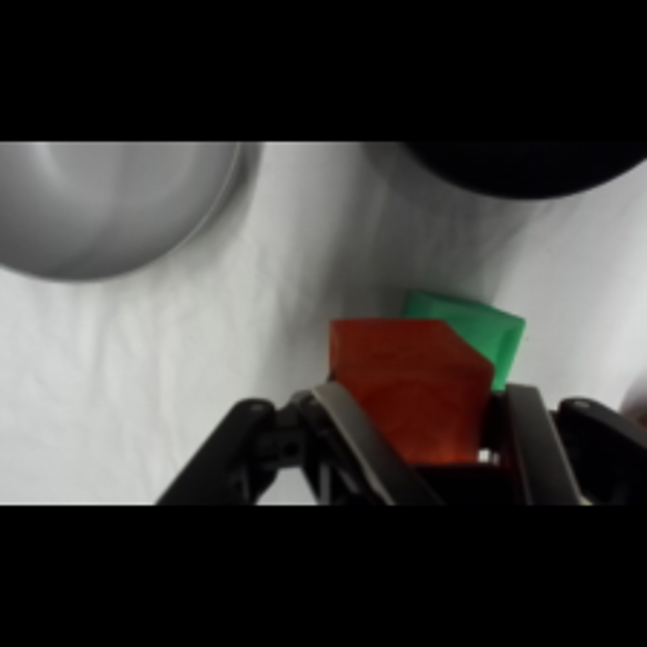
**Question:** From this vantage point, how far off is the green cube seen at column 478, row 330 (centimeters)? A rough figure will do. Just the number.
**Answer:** 19

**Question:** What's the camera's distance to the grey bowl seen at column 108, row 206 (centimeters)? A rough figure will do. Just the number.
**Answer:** 22

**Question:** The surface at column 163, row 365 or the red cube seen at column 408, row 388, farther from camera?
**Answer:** surface at column 163, row 365

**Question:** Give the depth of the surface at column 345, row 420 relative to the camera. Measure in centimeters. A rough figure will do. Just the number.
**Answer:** 9

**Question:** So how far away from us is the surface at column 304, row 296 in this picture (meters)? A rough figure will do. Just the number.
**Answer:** 0.24

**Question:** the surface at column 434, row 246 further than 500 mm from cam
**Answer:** nope

